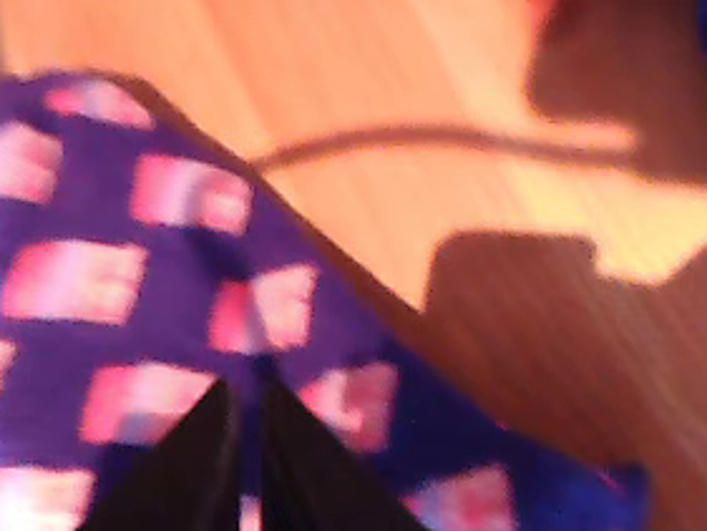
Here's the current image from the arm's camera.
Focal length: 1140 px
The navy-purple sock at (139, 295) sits 21.8 centimeters from the camera.
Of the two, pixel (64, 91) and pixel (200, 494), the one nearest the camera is pixel (200, 494).
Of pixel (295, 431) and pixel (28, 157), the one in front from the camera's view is pixel (295, 431).
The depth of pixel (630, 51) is 21.3 centimeters.
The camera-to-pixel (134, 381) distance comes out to 21.3 centimeters.
